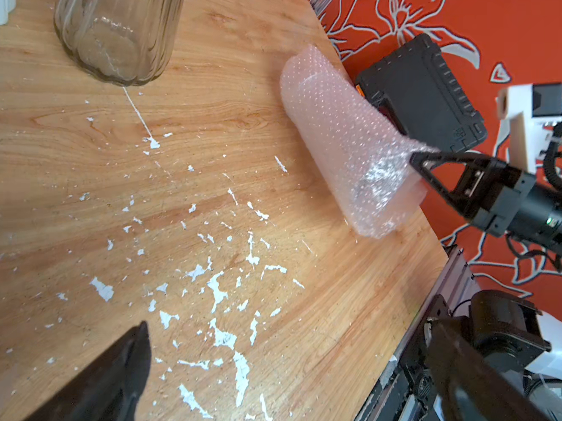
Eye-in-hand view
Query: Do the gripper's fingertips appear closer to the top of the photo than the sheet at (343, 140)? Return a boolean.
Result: false
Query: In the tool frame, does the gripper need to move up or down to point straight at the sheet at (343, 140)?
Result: down
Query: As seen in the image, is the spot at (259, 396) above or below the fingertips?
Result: below
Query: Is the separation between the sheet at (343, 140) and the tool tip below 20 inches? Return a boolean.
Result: true
